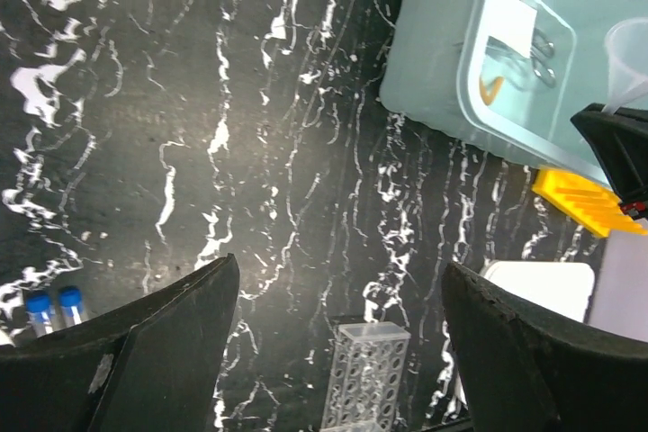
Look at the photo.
**Question:** Give me the fingertip distance to the blue cap @ <70, 297>. In inches, please.
**Answer:** 9.6

